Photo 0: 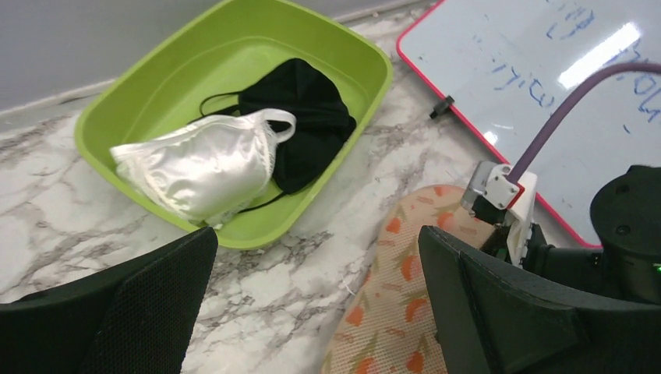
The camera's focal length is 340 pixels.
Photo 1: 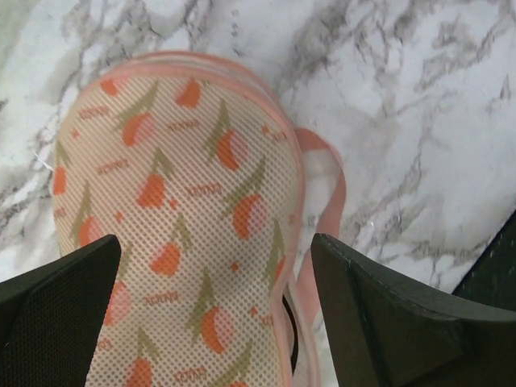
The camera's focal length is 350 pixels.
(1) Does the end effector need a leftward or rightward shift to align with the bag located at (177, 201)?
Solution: Left
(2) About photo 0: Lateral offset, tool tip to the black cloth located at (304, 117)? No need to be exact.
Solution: 3 cm left
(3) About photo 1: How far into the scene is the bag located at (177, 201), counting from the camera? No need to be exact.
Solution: Roughly 22 cm
